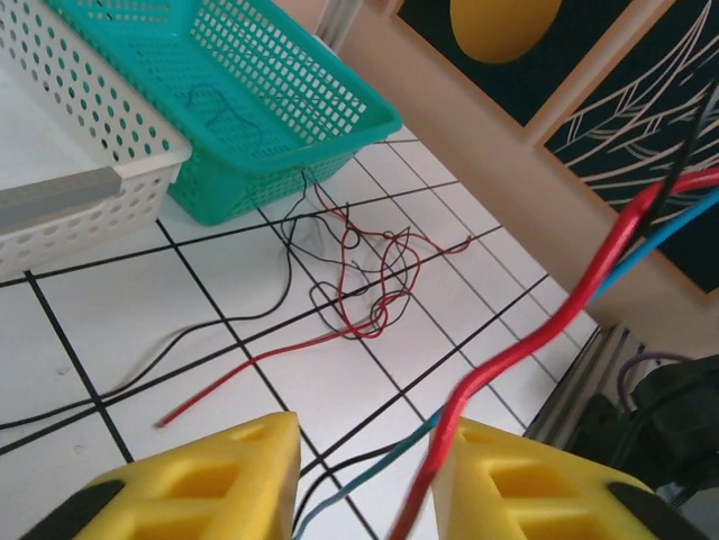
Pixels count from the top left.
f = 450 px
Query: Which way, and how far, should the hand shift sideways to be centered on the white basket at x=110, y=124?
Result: left by 0.196 m
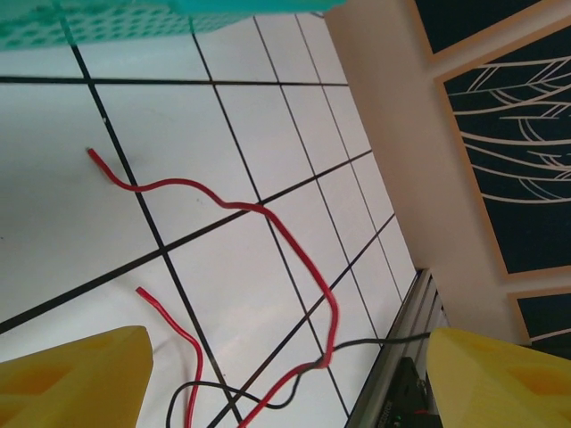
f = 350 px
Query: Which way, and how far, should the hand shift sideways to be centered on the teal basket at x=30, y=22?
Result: left by 0.095 m
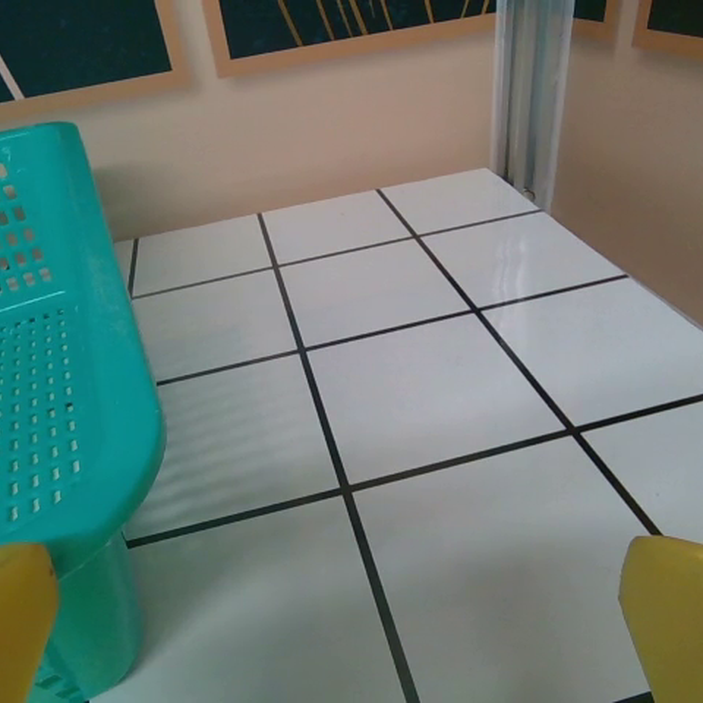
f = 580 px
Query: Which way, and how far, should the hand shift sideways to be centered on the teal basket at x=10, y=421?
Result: left by 0.161 m
